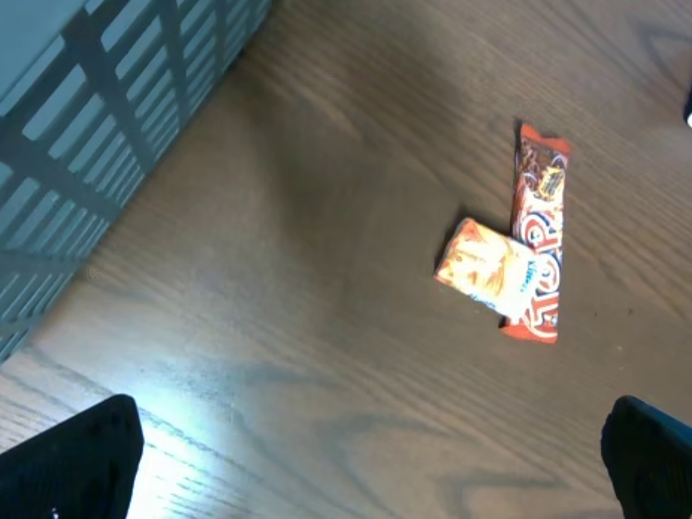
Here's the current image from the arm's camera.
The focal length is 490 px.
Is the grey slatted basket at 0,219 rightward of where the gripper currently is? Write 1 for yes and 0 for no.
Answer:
0
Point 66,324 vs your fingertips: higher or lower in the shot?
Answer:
higher
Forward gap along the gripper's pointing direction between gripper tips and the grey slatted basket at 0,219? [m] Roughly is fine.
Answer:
0.09 meters
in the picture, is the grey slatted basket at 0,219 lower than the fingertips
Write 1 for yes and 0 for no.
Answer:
0
